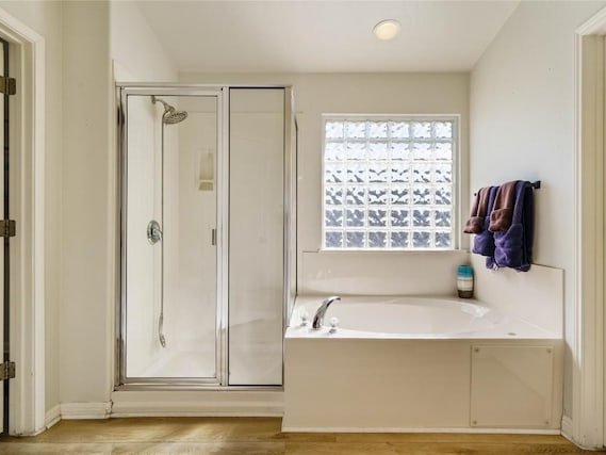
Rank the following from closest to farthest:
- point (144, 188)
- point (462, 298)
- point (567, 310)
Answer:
point (567, 310) → point (144, 188) → point (462, 298)

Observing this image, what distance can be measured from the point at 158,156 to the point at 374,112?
1559 mm

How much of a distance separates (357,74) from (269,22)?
2.43 ft

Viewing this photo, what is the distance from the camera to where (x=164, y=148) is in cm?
209

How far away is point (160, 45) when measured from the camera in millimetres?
2433

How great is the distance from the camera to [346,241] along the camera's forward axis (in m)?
2.74

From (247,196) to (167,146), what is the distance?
0.57 m

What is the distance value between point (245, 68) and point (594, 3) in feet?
6.73

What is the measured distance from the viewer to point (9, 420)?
5.62 ft

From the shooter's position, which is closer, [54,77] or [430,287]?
[54,77]

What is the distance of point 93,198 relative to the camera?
188 cm

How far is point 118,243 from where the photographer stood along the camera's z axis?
195cm

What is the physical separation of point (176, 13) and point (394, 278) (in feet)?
7.57

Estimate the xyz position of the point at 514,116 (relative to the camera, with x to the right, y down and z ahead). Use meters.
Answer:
(1.26, -0.66, 2.05)

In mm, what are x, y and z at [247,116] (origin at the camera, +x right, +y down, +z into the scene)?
(-301, -608, 1955)

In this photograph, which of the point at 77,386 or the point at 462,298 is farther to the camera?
the point at 462,298

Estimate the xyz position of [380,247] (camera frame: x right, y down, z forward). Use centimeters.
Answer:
(61, 16, 273)

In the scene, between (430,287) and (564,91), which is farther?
(430,287)

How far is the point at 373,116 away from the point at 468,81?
747 mm

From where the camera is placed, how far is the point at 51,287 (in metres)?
1.82

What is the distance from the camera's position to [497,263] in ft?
6.45

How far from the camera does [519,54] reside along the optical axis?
202 cm

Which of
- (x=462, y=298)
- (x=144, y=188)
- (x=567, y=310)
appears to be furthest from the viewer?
(x=462, y=298)
